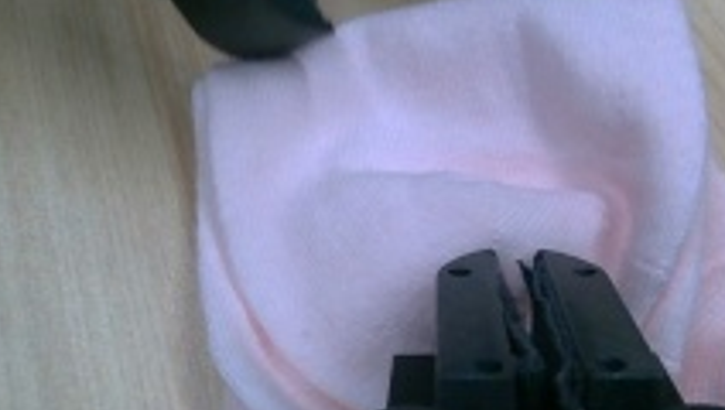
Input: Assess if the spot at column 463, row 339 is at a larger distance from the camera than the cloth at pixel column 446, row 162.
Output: No
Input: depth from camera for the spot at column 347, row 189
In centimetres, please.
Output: 10.4 cm.
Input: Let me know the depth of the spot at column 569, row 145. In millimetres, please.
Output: I'd say 103 mm.
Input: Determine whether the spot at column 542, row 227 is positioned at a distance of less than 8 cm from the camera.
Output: No
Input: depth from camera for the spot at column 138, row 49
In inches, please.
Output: Close to 5.8 in.
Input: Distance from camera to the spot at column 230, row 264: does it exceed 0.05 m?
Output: Yes
